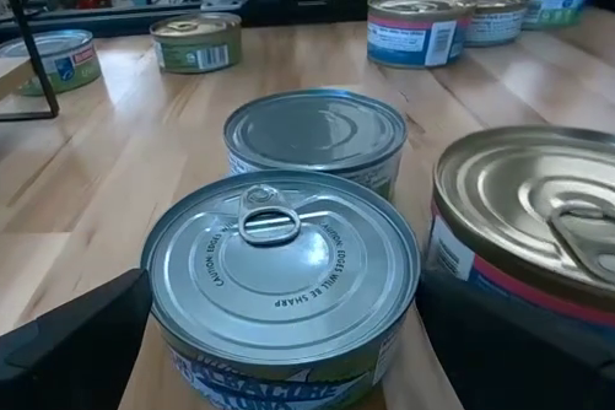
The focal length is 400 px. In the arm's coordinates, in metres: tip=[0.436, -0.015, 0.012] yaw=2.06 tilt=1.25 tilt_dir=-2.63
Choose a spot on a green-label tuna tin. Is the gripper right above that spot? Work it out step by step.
Green-label tuna tin: pixel (280, 253)
Spot straight below the gripper: (288, 290)
Error right in the image ≈ -0.002 m
Error up in the image ≈ 0.010 m
Image right, in the arm's axes = (cos(yaw), sin(yaw)) = (cos(2.06), sin(2.06)) = (-0.470, 0.883)
Image up, in the arm's axes = (-sin(yaw), cos(yaw)) = (-0.883, -0.470)
Move = error right * image right + error up * image up = -0.002 * (-0.470, 0.883) + 0.010 * (-0.883, -0.470) = (-0.008, -0.006) m
Target = tip + move = (0.436, -0.015) + (-0.008, -0.006) = (0.428, -0.021) m
Length of the move = sqrt((-0.008)^2 + (-0.006)^2) = 0.010 m
Lined up (within 0.02 m)? 0.010 < 0.02, so yes
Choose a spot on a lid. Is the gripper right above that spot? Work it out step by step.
Lid: pixel (321, 129)
Spot straight below the gripper: (288, 290)
Error right in the image ≈ 0.021 m
Error up in the image ≈ 0.088 m
Image right, in the arm's axes = (cos(yaw), sin(yaw)) = (cos(2.06), sin(2.06)) = (-0.470, 0.883)
Image up, in the arm's axes = (-sin(yaw), cos(yaw)) = (-0.883, -0.470)
Move = error right * image right + error up * image up = 0.021 * (-0.470, 0.883) + 0.088 * (-0.883, -0.470) = (-0.088, -0.023) m
Target = tip + move = (0.436, -0.015) + (-0.088, -0.023) = (0.348, -0.038) m
Length of the move = sqrt((-0.088)^2 + (-0.023)^2) = 0.091 m
Lined up (within 0.02 m)? 0.091 >= 0.02, so no
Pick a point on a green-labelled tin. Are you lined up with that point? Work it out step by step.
Green-labelled tin: pixel (195, 38)
Spot straight below the gripper: (288, 290)
Error right in the image ≈ -0.058 m
Error up in the image ≈ 0.282 m
Image right, in the arm's axes = (cos(yaw), sin(yaw)) = (cos(2.06), sin(2.06)) = (-0.470, 0.883)
Image up, in the arm's axes = (-sin(yaw), cos(yaw)) = (-0.883, -0.470)
Move = error right * image right + error up * image up = -0.058 * (-0.470, 0.883) + 0.282 * (-0.883, -0.470) = (-0.222, -0.184) m
Target = tip + move = (0.436, -0.015) + (-0.222, -0.184) = (0.214, -0.199) m
Length of the move = sqrt((-0.222)^2 + (-0.184)^2) = 0.288 m
Lined up (within 0.02 m)? 0.288 >= 0.02, so no
